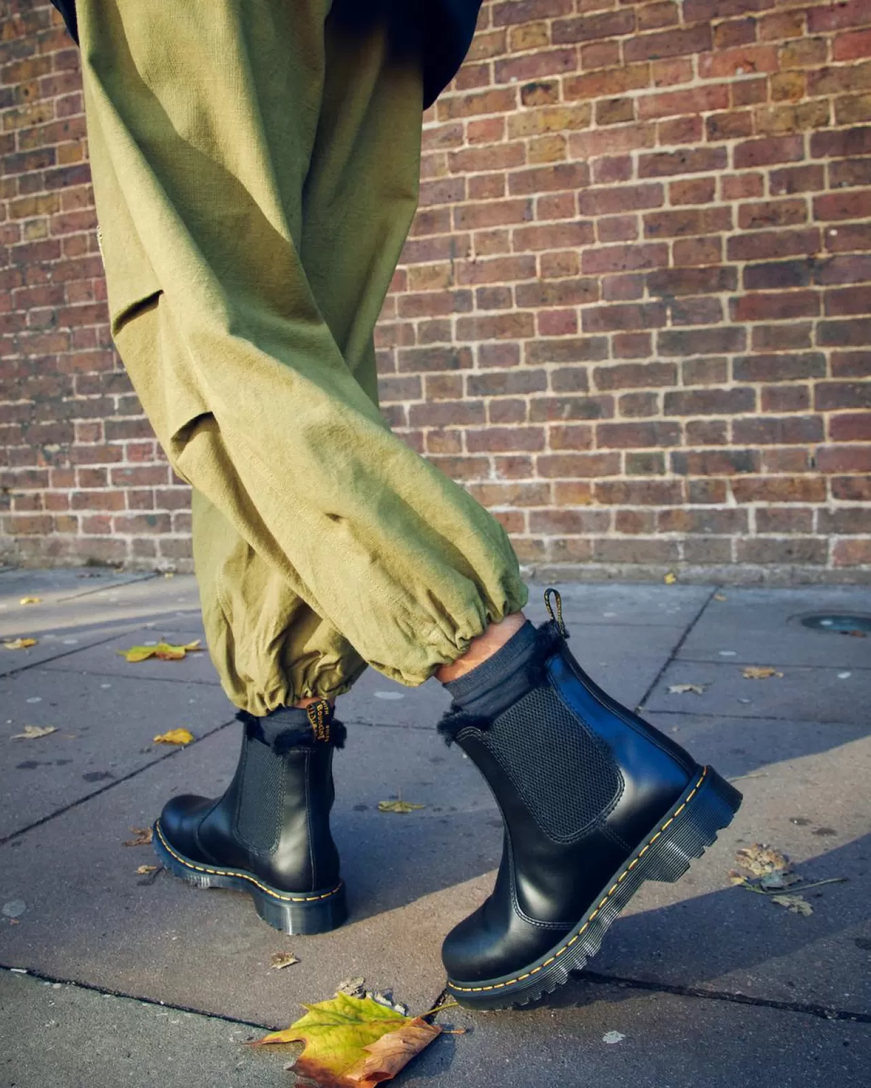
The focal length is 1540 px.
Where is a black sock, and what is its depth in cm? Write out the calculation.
Position in the image: (497, 677)
Edges: (463, 710), (535, 639)
Apparent span = sqrt((535 - 463)^2 + (710 - 639)^2) = 101 px
Physical span ≈ 8.0 cm
Distance = focal length * physical span / apparent span = 1540 * 8.0 / 101 = 122.0 cm
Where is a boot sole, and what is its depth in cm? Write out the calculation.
Position in the image: (618, 893)
Edges: (482, 1009), (733, 787)
Apparent span = sqrt((733 - 482)^2 + (1009 - 787)^2) = 335 px
Physical span ≈ 26.6 cm
Distance = focal length * physical span / apparent span = 1540 * 26.6 / 335 = 122.3 cm
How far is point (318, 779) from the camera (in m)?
1.411
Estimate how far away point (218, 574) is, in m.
1.372
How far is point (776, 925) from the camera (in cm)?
134.3
